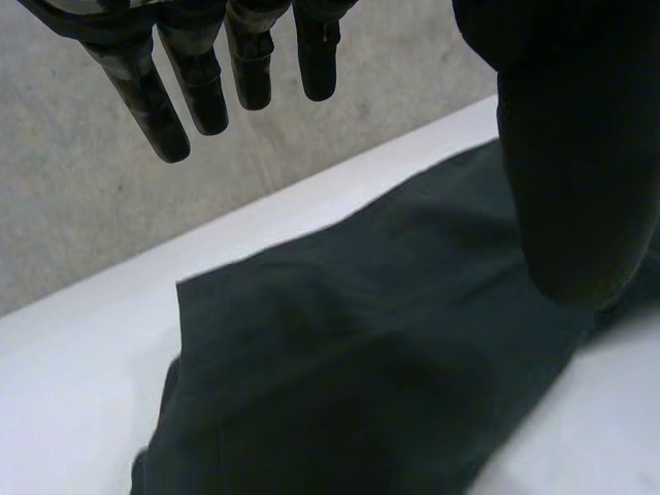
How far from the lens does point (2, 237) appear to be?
52.7cm

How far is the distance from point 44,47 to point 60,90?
4.9 centimetres

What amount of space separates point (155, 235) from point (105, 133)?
15.7 cm

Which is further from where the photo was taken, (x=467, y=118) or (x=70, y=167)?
(x=467, y=118)

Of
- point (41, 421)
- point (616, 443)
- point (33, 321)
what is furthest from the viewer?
point (33, 321)

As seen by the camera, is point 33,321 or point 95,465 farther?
point 33,321

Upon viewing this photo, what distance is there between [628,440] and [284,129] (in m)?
0.589

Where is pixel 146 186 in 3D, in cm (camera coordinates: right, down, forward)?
(-26.9, -9.5, 59.0)

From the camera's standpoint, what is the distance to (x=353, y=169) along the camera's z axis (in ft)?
2.196

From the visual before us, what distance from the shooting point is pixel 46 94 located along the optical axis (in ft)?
1.678

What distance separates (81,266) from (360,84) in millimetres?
529

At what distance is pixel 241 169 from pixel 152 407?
420 millimetres

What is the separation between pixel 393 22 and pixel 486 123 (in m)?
0.239

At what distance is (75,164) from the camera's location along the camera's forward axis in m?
0.544

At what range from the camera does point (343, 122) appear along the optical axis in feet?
2.314

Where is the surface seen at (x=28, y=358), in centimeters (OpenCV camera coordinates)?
(-31.6, 11.2, 41.8)

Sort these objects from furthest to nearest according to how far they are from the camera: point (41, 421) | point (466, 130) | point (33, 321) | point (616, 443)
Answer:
point (466, 130), point (33, 321), point (41, 421), point (616, 443)

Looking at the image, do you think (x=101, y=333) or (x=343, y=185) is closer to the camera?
(x=101, y=333)

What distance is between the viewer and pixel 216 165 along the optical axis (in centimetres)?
62.8

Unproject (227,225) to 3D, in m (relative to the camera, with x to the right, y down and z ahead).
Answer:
(-0.155, -0.038, 0.605)

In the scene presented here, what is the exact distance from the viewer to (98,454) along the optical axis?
0.286m

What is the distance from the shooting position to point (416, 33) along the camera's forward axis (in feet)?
2.376

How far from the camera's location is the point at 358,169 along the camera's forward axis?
0.664 m
